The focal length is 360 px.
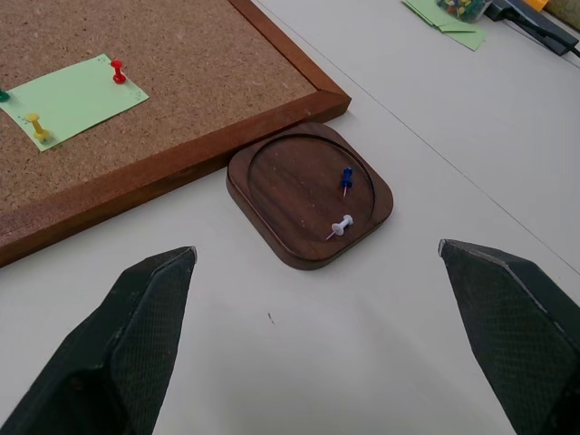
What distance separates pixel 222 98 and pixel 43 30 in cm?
13.0

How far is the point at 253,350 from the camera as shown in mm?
176

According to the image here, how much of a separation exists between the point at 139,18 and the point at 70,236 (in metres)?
0.18

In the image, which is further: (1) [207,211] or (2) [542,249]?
(2) [542,249]

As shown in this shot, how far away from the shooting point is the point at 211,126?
0.23m

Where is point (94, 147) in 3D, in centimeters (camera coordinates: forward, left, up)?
(20.3, 10.9, 4.1)

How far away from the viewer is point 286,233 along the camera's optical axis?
0.20 meters

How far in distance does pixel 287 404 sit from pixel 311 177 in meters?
0.13

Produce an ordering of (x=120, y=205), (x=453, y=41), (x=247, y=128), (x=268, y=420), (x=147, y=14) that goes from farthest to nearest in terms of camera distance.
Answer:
(x=453, y=41) → (x=147, y=14) → (x=247, y=128) → (x=120, y=205) → (x=268, y=420)

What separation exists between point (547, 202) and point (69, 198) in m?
0.34

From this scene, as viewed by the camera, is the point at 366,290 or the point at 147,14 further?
the point at 147,14

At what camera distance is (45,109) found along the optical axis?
0.21m

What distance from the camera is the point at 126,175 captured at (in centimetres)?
19.6

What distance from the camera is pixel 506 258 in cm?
7.8

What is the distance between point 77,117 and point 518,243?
0.31m

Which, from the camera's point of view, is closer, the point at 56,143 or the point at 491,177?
the point at 56,143

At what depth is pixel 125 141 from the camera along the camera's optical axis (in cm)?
20.9

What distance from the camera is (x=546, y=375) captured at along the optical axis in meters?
0.06

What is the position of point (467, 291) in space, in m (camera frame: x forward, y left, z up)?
(0.090, -0.046, -0.018)

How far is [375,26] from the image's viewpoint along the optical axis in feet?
1.21

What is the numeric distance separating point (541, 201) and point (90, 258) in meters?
0.33

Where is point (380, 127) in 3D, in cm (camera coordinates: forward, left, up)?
(28.6, -7.7, 7.4)

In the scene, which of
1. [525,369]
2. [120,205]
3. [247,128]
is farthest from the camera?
[247,128]
